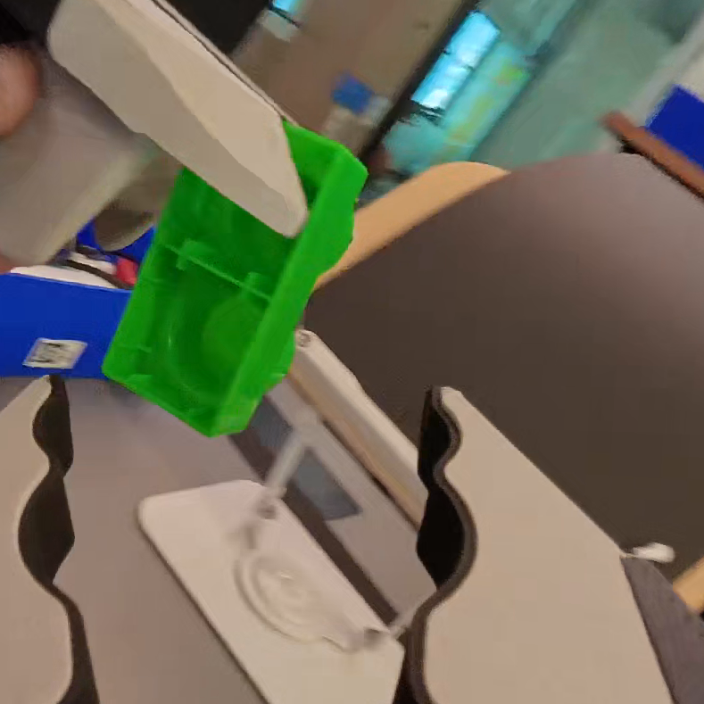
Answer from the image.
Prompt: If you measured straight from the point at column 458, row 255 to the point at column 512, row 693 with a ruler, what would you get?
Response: 481 mm

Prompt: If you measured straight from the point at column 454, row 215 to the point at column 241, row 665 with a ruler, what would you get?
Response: 353 mm

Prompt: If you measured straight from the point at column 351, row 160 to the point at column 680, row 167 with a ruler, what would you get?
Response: 1684 mm

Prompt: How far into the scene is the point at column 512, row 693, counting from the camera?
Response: 71 mm

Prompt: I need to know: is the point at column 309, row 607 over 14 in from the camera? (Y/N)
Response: Y

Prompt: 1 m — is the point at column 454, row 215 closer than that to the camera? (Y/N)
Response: Y

